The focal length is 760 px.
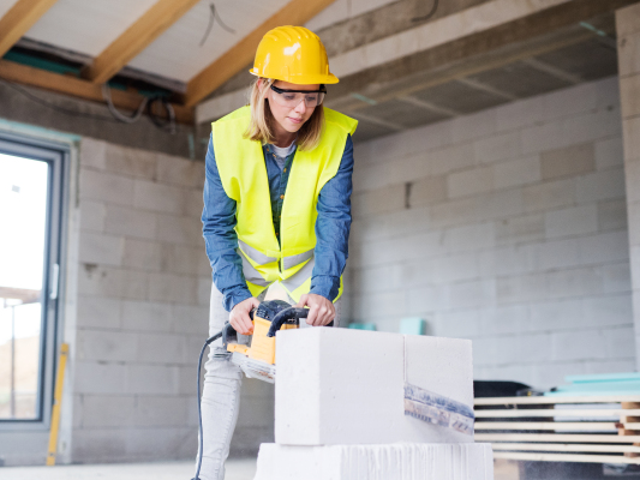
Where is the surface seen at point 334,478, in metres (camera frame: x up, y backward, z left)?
(-0.45, -1.45, -0.03)

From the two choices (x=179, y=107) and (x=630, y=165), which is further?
(x=179, y=107)

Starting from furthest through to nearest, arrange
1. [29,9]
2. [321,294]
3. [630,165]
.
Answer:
[29,9] > [630,165] > [321,294]

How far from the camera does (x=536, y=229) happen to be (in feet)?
18.3

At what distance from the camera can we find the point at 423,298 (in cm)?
616

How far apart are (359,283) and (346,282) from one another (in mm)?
116

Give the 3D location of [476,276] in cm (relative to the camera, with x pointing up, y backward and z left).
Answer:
(-28, -586, -120)

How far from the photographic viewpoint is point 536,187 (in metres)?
5.60

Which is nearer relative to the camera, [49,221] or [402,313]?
[49,221]

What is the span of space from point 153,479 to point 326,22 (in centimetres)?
334

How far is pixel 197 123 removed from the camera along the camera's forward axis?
241 inches

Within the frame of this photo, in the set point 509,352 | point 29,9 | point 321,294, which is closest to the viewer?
point 321,294

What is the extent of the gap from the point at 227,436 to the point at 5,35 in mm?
3750

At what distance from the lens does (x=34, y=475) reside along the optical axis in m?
3.78

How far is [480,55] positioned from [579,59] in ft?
3.04

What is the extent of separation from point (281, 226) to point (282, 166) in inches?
6.9

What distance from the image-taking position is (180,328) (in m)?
5.75

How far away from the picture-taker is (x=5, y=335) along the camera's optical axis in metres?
5.00

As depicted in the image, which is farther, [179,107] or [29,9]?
[179,107]

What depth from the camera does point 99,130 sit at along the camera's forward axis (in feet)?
18.1

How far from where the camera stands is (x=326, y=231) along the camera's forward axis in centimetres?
201

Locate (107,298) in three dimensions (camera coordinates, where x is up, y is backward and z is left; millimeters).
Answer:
(-409, -5354, 1495)

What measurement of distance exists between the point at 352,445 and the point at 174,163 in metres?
4.70
